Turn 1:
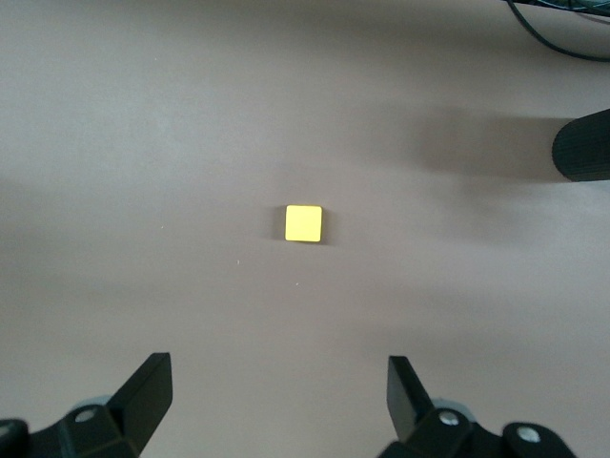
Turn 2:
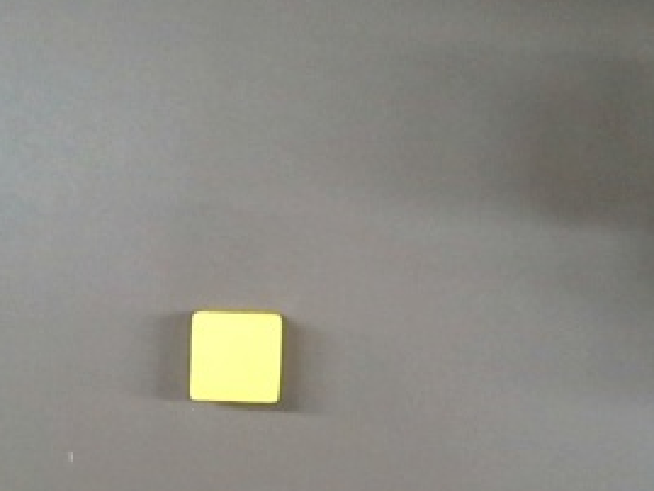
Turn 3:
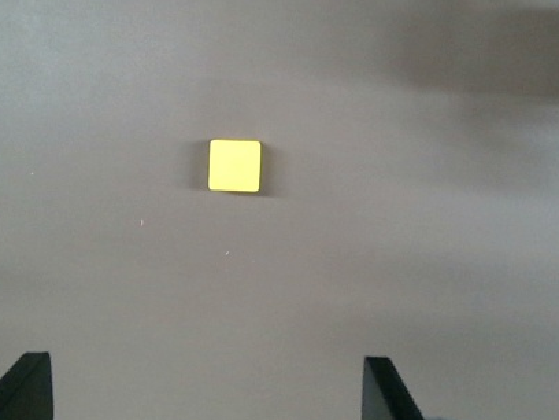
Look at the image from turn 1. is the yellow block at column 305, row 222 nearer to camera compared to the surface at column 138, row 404 No
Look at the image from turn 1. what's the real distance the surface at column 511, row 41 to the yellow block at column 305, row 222 407 mm
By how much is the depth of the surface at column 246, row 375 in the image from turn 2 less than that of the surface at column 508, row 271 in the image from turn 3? 85 mm
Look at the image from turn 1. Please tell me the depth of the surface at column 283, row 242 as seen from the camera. 577 mm
